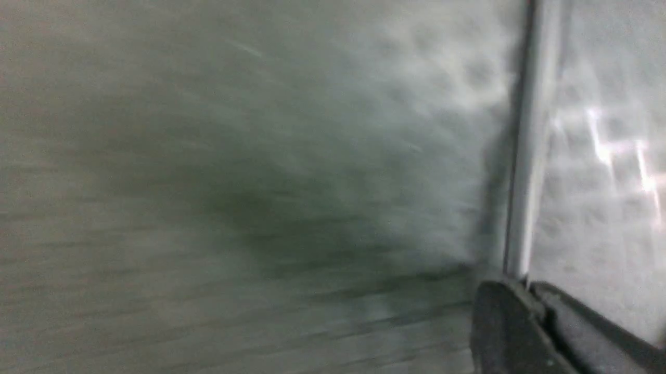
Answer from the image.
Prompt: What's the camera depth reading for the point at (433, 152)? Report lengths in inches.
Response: ~5.6 in

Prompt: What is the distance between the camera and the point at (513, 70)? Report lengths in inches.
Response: ~5.5 in

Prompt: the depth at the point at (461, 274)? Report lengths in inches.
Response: ~5.8 in

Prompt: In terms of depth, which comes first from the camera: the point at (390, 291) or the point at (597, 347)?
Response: The point at (597, 347)

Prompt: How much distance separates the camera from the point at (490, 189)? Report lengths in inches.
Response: ~5.7 in

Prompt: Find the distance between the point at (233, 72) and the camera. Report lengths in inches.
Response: ~5.1 in

